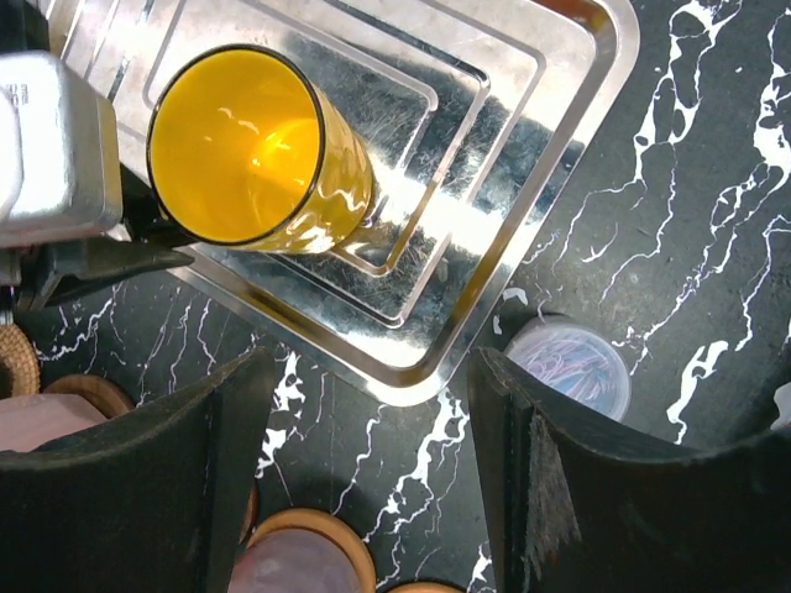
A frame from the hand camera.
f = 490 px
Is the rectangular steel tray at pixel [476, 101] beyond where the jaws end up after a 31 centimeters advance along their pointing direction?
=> no
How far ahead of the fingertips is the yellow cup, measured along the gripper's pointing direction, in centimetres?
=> 16.5 centimeters
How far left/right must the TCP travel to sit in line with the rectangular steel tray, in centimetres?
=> right 5.7 centimeters
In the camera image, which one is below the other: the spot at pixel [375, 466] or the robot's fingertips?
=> the spot at pixel [375, 466]
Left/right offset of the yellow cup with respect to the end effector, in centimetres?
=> left 7.0 centimeters
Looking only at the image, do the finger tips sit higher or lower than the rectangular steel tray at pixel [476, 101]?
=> lower
